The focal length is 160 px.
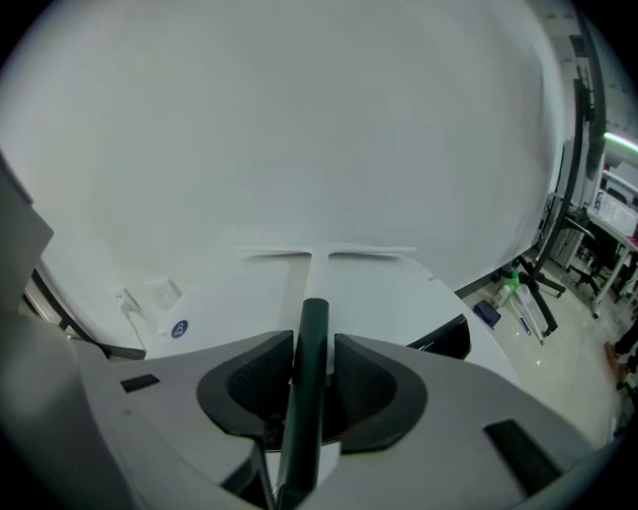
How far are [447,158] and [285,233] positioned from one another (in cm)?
39.8

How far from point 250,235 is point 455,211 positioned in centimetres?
52.0

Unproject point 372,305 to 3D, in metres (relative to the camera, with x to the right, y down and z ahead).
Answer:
(0.043, 0.041, 0.122)

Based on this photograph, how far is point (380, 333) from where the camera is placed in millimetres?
109

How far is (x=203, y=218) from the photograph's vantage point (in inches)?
9.34

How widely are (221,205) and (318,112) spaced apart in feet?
0.701

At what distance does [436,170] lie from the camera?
0.937 ft

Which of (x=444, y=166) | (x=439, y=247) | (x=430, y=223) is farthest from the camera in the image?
(x=439, y=247)

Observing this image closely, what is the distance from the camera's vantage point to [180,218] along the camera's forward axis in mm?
225

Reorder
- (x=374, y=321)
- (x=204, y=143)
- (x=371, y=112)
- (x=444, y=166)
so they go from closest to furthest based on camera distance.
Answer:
1. (x=374, y=321)
2. (x=204, y=143)
3. (x=371, y=112)
4. (x=444, y=166)

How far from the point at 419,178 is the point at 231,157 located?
1.169ft

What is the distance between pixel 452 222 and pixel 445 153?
0.200 m

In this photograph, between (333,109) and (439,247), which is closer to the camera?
(333,109)

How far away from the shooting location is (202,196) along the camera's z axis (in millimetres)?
220

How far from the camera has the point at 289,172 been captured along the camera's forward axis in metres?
0.237

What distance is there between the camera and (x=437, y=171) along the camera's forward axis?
0.943ft

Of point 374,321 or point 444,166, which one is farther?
point 444,166

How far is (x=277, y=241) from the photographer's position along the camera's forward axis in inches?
11.52

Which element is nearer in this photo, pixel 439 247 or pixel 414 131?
pixel 414 131

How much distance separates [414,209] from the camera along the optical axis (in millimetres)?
325

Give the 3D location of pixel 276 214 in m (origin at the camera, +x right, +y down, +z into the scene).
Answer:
(-0.074, -0.070, 0.267)

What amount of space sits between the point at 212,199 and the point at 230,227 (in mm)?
57

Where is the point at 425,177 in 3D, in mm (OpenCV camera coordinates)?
(229, -168, 290)
